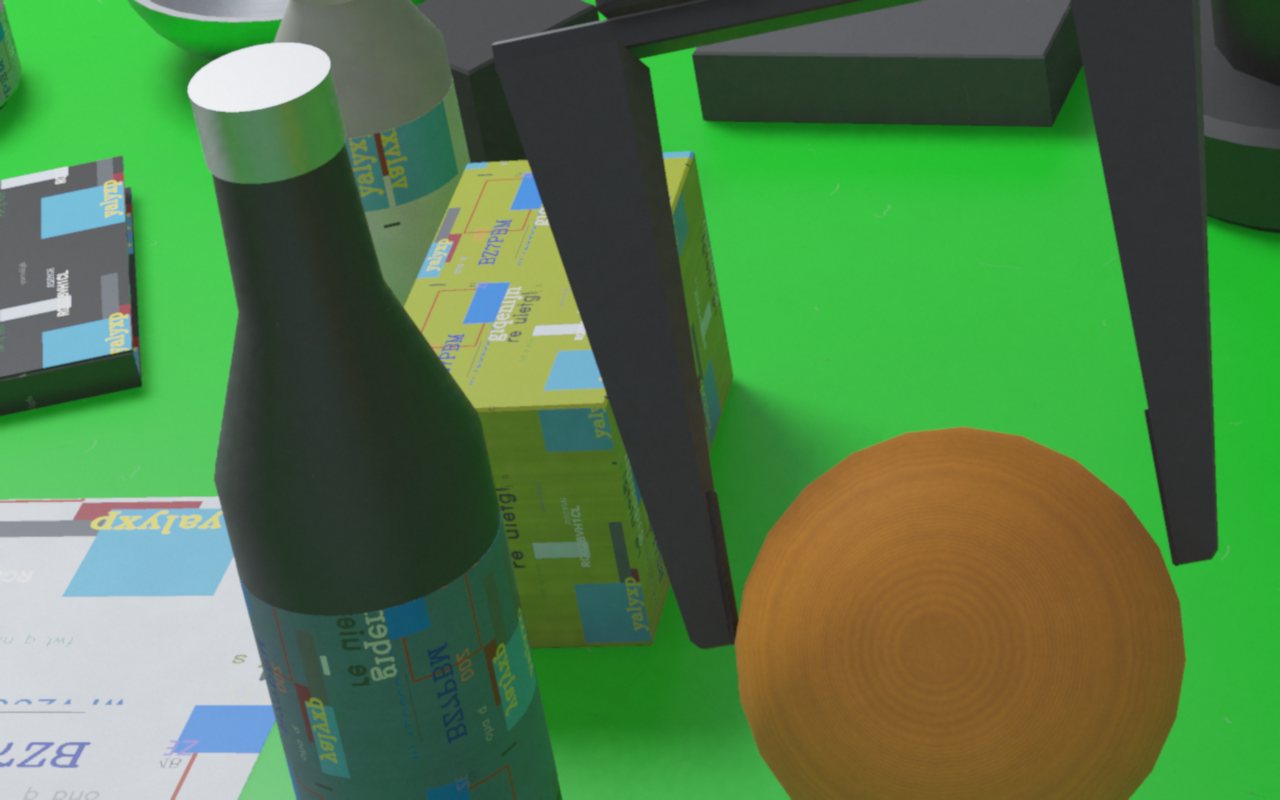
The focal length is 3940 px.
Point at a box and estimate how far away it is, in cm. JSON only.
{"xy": [901, 67], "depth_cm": 123.5}
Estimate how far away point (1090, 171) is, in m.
1.20
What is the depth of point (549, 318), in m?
1.03
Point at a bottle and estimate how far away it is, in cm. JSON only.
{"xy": [355, 476], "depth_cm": 83.8}
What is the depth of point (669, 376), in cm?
68.5
